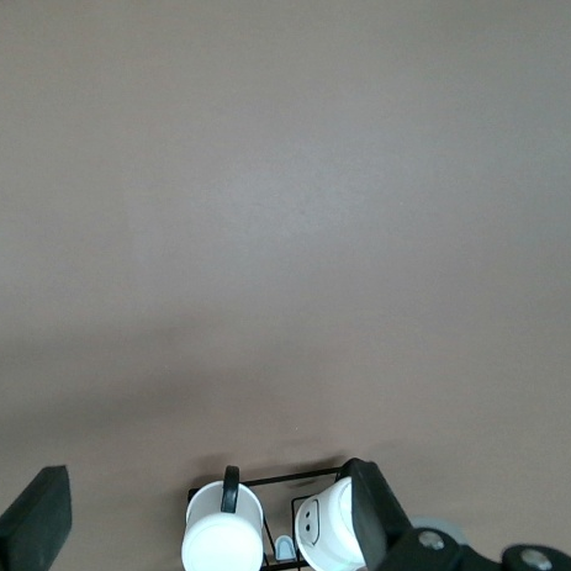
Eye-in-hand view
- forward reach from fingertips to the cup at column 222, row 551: 296 mm
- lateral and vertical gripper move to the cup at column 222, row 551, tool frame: 8 mm left, 236 mm down
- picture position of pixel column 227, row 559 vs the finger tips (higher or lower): lower
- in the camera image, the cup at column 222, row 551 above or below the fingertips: below
